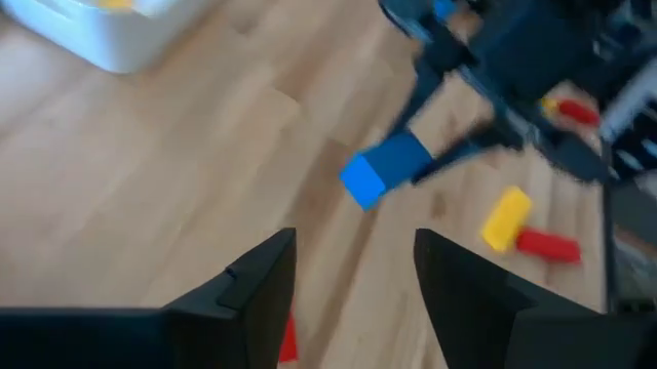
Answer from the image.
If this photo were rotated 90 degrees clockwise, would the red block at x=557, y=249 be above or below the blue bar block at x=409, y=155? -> below
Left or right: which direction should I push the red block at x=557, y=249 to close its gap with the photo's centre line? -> left
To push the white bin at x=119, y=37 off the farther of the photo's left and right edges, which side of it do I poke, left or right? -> left
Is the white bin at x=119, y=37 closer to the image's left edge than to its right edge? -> yes
